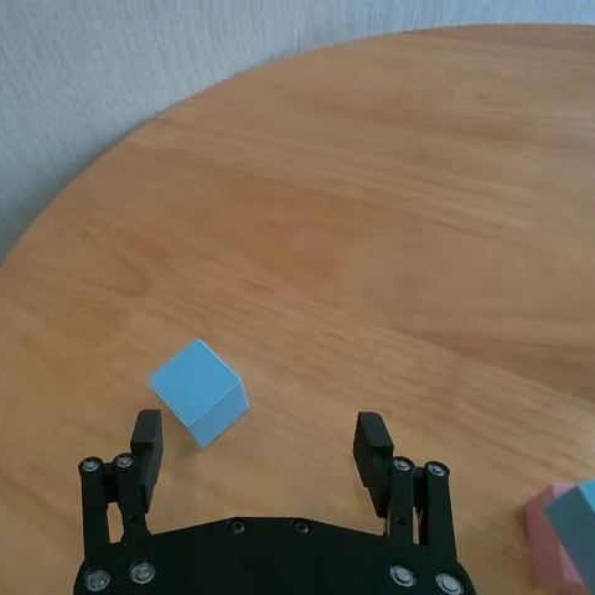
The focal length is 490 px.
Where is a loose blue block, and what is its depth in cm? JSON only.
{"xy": [198, 392], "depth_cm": 20.6}
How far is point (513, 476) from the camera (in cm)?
19.5
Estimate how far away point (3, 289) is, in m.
0.303
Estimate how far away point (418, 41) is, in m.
0.383
